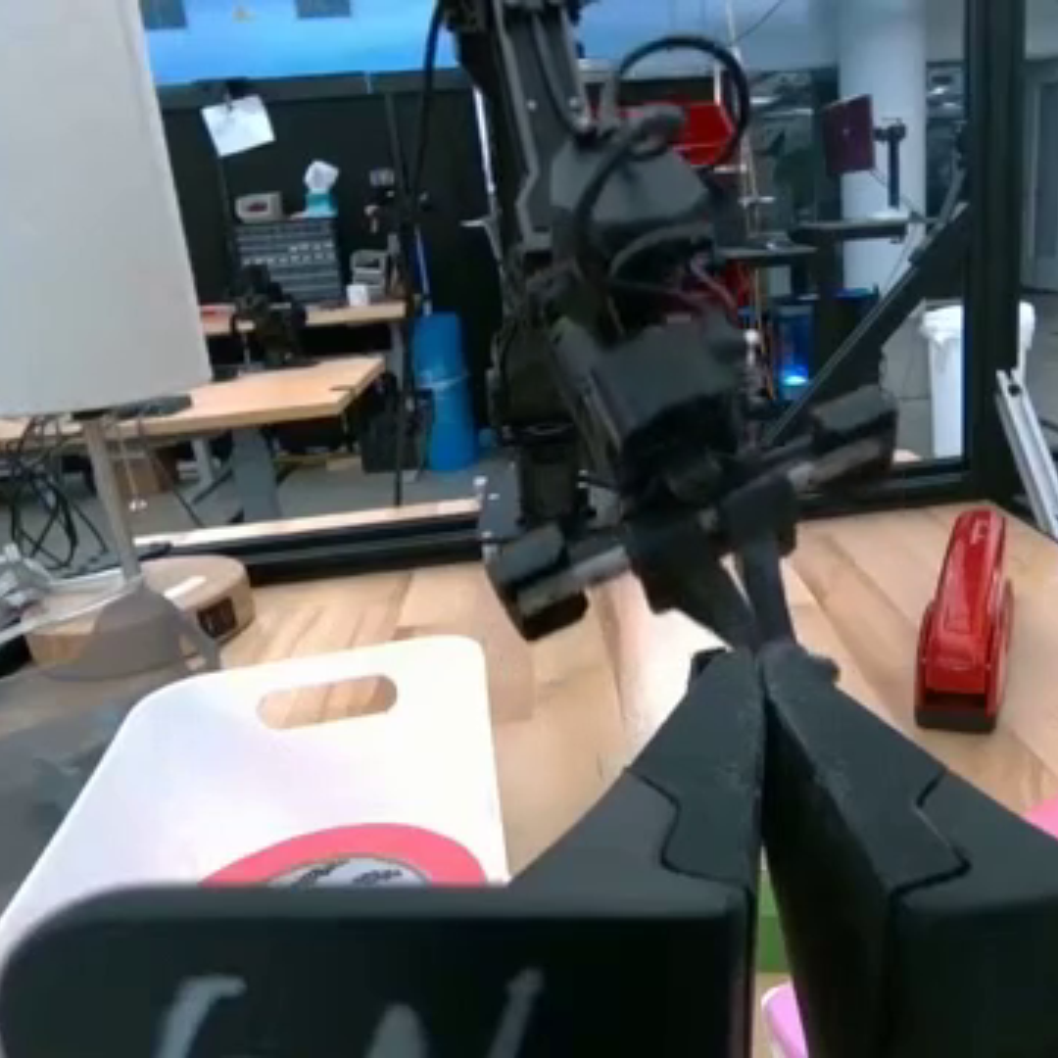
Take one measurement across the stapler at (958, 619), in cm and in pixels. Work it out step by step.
Actual size ≈ 4.2 cm
Opposite edges: (927, 616), (1009, 625)
Size in the image = √((1009 − 927)² + (625 − 616)²) = 82 px
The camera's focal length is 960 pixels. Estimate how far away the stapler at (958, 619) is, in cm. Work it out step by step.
Distance = focal length × actual size / size in the image = 960 × 4.2 / 82 = 49.2 cm
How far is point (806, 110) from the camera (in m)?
4.045
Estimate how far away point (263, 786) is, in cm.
40.7
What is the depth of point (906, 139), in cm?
381.9
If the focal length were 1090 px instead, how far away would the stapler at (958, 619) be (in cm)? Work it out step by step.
Distance = focal length × actual size / size in the image = 1090 × 4.2 / 82 = 55.8 cm
